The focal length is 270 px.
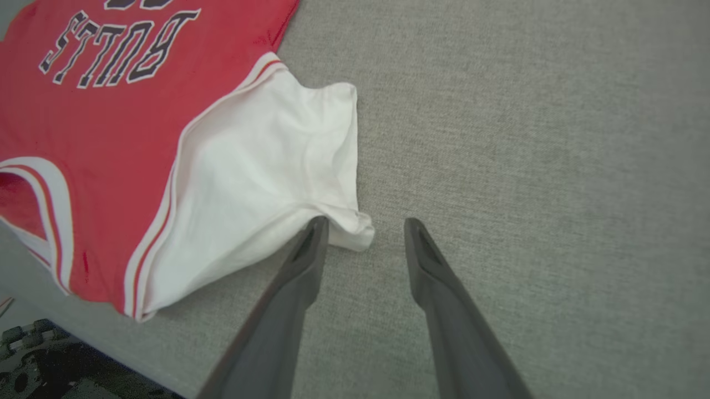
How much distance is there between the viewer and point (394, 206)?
0.443 ft

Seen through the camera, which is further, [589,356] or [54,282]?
[54,282]

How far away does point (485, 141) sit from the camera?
0.14 m

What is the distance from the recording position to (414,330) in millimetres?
121

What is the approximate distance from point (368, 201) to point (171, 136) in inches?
5.10

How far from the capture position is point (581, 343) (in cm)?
10.9

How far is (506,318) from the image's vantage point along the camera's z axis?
0.12m

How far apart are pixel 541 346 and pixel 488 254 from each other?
42 millimetres

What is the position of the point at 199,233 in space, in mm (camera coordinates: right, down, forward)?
(-78, 18, 138)

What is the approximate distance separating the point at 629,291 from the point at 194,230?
0.20 metres

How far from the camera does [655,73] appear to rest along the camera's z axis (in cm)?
13.5

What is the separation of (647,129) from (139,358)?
28.6 cm

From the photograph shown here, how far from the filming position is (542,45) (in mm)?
148

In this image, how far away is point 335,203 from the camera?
0.431ft

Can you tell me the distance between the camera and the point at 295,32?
0.578 feet

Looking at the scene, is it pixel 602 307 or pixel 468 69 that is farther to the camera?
pixel 468 69

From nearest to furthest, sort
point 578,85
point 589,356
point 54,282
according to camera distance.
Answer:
point 589,356 < point 578,85 < point 54,282

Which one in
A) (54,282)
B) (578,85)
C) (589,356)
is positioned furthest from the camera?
(54,282)

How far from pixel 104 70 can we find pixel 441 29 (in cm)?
24.5

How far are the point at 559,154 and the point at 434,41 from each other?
3.65 inches

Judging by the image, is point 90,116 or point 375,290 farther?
point 90,116

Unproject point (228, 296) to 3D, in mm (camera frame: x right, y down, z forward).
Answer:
(-65, 51, 140)

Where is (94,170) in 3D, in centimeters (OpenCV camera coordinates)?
(-17.0, -1.8, 17.3)
